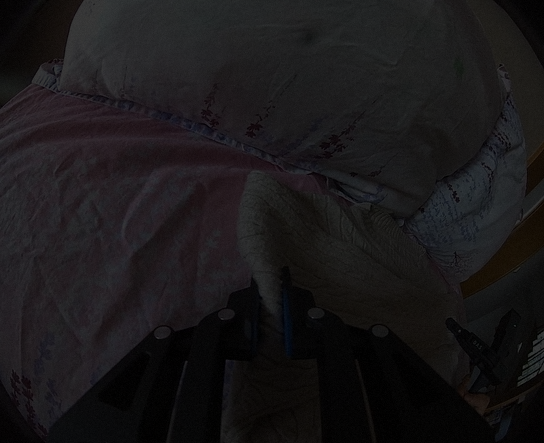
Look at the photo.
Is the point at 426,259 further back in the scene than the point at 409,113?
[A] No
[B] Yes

B

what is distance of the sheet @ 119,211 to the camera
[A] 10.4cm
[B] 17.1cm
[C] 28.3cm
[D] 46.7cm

A

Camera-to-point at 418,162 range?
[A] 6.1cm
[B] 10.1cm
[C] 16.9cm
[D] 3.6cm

C

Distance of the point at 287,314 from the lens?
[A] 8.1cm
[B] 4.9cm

A

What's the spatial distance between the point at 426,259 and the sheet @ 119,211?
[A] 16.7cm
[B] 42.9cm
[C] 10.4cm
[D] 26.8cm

B

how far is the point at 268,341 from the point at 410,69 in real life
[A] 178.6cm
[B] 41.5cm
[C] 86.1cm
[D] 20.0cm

D

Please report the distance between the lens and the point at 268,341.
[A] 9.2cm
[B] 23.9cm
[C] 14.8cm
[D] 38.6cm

A

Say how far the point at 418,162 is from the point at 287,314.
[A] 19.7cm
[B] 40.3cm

A

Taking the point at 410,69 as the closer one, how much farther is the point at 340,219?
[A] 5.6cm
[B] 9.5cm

B

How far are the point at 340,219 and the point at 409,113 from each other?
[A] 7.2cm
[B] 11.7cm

B

